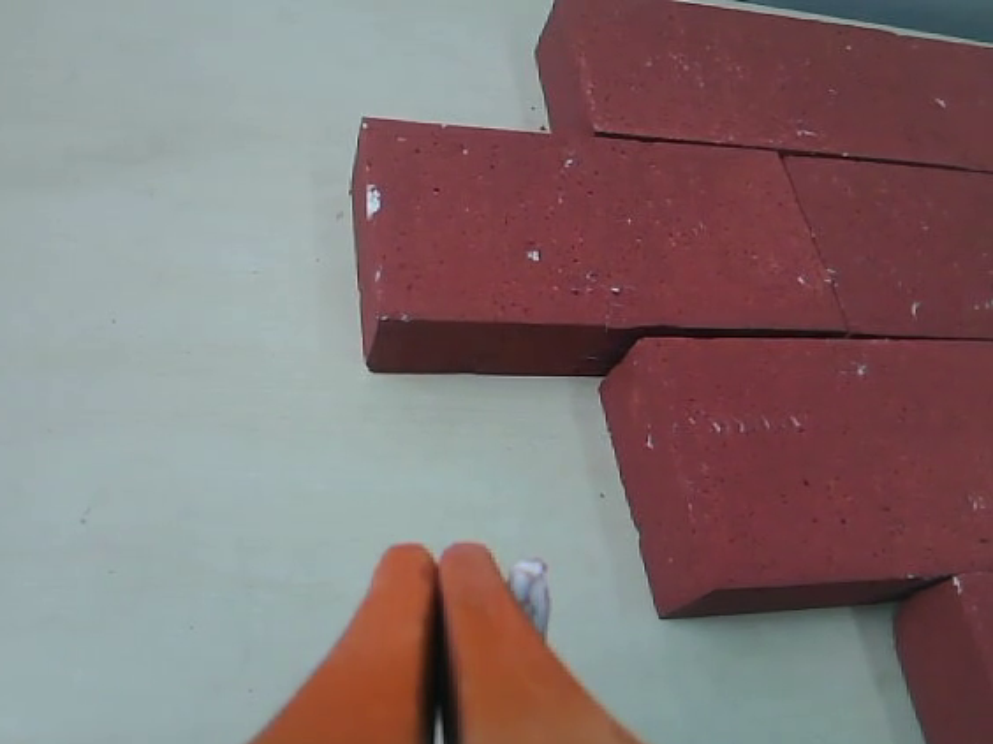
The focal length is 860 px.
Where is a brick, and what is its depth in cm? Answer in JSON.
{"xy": [803, 474], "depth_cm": 38.6}
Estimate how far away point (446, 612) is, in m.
0.096
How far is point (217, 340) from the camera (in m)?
0.410
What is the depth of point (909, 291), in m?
0.462
